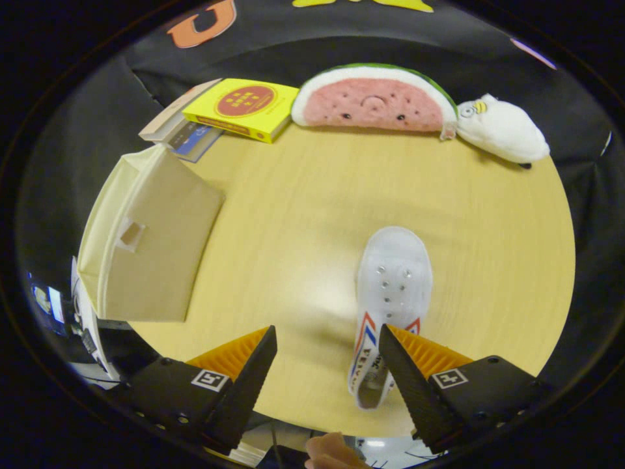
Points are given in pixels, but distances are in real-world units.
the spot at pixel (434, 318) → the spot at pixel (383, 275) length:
4.2 inches
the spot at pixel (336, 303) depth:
9.8 inches
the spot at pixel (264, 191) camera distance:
13.2 inches
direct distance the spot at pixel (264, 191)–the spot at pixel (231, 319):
9.2 inches
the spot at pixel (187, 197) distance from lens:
10.7 inches
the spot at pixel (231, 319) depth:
10.4 inches
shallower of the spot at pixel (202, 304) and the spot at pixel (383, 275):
the spot at pixel (383, 275)
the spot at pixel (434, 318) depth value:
8.4 inches
